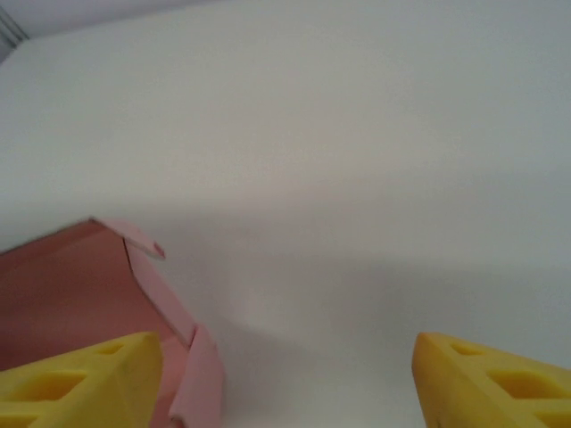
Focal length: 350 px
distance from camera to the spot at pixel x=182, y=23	23 in
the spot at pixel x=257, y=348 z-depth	10 in
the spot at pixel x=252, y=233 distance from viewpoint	12 in
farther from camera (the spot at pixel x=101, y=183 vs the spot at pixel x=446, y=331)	the spot at pixel x=101, y=183
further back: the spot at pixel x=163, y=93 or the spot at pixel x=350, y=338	the spot at pixel x=163, y=93
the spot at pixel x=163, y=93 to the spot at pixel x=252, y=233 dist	11 in
